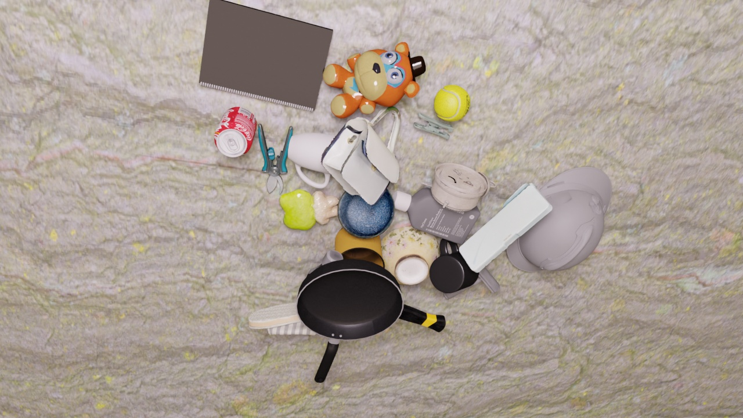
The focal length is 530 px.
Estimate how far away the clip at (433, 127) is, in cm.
100.6
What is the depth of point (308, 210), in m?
1.039
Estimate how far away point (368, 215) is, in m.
1.026
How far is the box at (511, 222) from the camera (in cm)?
106.9
